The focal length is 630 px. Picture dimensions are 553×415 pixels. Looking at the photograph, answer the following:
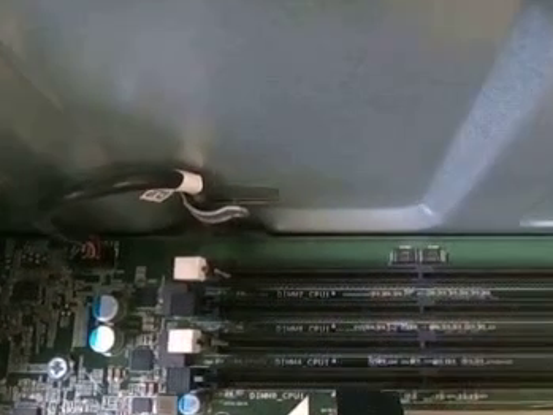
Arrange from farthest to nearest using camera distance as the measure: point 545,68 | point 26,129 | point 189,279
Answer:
point 189,279 → point 26,129 → point 545,68

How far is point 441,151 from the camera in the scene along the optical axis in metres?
0.136

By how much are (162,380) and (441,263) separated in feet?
0.300

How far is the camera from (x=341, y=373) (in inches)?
7.24

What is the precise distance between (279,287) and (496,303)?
0.217 ft

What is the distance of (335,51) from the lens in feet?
0.317

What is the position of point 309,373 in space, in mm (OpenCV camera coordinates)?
(10, 49, 185)

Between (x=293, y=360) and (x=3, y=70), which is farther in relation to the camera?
(x=293, y=360)

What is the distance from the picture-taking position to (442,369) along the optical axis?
0.595 feet

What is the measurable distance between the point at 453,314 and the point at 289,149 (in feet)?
0.267

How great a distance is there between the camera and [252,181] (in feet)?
0.528

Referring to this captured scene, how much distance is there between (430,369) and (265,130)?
9.6 cm

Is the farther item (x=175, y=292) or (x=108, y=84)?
(x=175, y=292)

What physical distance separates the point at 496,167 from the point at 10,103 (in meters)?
0.099

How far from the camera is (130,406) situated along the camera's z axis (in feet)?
0.614

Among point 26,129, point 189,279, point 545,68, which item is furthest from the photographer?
point 189,279

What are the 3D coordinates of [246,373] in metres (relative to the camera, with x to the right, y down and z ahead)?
(-0.009, 0.049, 0.185)

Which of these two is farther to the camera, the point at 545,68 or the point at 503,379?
the point at 503,379

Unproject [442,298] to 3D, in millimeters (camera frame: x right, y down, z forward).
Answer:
(51, 28, 186)

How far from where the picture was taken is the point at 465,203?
0.165 meters

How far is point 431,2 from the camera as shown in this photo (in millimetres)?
82

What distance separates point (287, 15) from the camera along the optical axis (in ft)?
0.285
